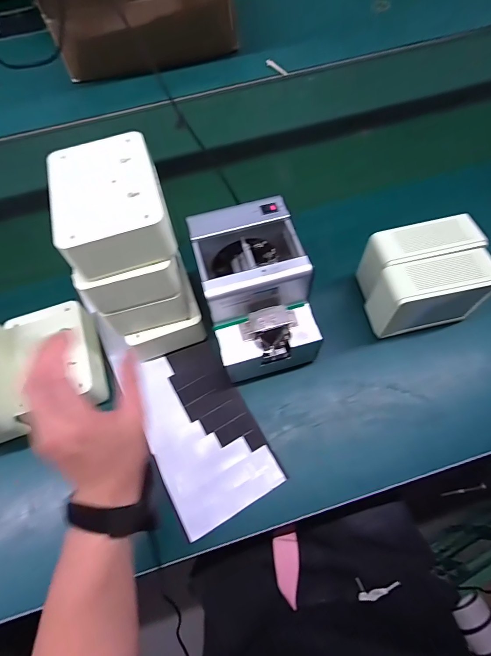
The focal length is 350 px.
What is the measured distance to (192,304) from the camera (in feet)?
1.53

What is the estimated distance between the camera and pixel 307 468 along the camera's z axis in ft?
1.43

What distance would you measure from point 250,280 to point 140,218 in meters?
0.13

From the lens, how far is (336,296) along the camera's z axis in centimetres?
52.2

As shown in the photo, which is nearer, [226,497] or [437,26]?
[226,497]

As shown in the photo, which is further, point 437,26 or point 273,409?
point 437,26

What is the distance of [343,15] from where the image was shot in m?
1.23

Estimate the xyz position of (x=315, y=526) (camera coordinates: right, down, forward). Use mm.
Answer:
(99, 280, 494)

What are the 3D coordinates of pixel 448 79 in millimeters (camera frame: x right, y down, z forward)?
(542, -661, 933)

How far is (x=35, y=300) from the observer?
60.1 centimetres

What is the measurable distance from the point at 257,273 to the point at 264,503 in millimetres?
276

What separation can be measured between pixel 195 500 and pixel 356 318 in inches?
12.95

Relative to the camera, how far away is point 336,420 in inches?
17.98

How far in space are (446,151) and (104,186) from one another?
3.634ft

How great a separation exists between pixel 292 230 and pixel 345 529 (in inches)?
16.22

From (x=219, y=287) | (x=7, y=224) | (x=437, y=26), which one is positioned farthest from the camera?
(x=437, y=26)

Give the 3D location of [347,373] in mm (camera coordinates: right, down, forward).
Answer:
(141, 62, 482)

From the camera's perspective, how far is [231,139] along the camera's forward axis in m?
0.91

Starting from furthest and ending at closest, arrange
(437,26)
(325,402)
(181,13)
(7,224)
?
(437,26), (181,13), (7,224), (325,402)

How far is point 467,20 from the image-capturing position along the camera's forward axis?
36.38 inches

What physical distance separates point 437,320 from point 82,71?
3.019 feet

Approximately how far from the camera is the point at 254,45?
4.650 feet

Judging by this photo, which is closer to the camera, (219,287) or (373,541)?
(219,287)
